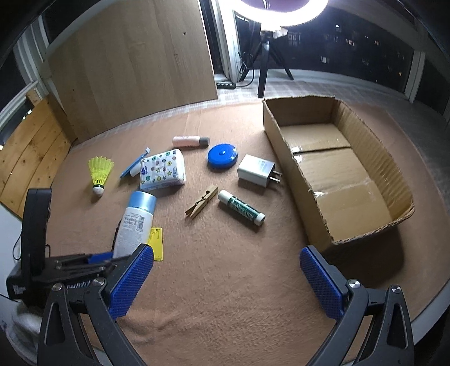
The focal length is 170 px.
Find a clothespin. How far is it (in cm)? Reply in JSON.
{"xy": [211, 191], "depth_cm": 24.6}
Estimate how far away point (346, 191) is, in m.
0.215
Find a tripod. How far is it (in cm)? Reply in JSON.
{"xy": [266, 48], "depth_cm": 31.5}
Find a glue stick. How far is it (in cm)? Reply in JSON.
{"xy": [233, 202], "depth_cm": 22.7}
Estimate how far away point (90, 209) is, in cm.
28.4
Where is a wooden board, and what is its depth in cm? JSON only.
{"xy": [139, 58], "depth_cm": 30.8}
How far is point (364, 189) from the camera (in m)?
0.209
